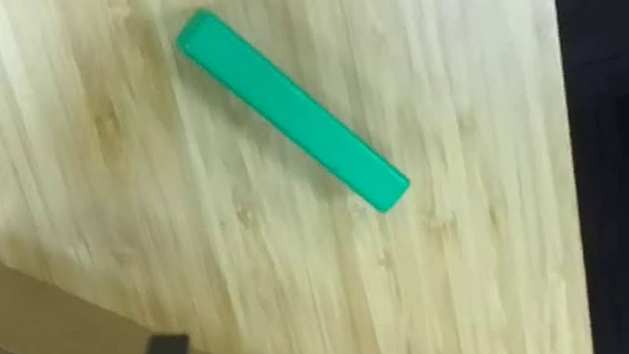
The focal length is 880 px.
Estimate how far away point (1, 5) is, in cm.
28.7
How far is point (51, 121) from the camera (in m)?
0.30
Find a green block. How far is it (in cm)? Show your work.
Position in the image: (209, 42)
Edge pixels: (187, 24), (398, 196)
Apparent size = √((398 − 187)² + (196 − 24)²) = 272 px
True size ≈ 9.1 cm
Depth = focal length × true size / apparent size = 880 × 9.1 / 272 = 29.4 cm
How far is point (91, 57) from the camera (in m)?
0.30
